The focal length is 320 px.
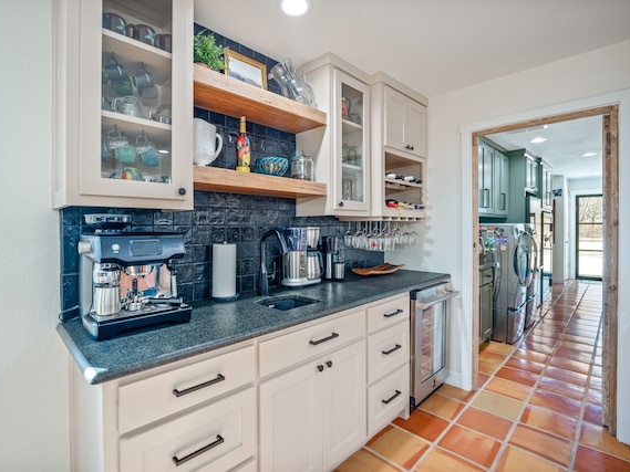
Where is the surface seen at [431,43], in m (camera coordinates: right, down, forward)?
(0.69, -1.14, 1.91)

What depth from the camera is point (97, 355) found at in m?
0.95

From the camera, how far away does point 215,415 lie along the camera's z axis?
1.09m

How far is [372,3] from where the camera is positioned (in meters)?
1.55

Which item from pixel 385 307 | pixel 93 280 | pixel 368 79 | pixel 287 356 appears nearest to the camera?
pixel 93 280

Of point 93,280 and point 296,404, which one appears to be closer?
point 93,280

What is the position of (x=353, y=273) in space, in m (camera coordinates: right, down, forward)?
(0.32, 0.31, 2.66)

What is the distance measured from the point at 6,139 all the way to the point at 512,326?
4173 millimetres

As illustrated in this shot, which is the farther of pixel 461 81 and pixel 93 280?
pixel 461 81

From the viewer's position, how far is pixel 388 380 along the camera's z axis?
6.36 feet

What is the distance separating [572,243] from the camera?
296 inches

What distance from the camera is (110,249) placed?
42.9 inches

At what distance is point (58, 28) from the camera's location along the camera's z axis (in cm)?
120

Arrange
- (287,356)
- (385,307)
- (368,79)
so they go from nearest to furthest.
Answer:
(287,356) → (385,307) → (368,79)

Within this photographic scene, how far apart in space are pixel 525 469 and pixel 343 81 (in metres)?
2.44

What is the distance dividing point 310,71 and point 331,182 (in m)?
0.77

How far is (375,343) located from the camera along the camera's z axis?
184cm

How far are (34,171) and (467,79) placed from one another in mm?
2689

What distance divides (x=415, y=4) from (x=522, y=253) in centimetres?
293

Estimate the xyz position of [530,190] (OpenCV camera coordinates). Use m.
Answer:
(3.06, -0.65, 4.64)

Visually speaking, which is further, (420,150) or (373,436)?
(420,150)

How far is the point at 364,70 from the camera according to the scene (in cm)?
224

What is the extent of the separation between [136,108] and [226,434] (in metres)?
1.31
